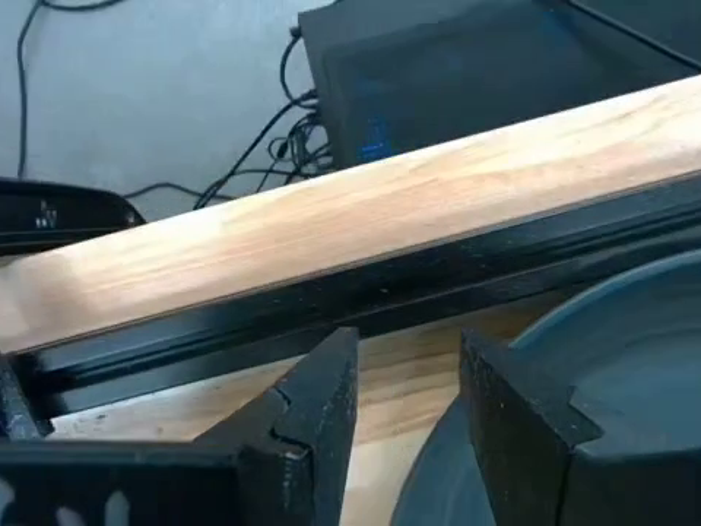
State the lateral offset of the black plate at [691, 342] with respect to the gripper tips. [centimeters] 8.7 centimeters to the right
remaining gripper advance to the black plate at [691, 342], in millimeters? 29 millimeters
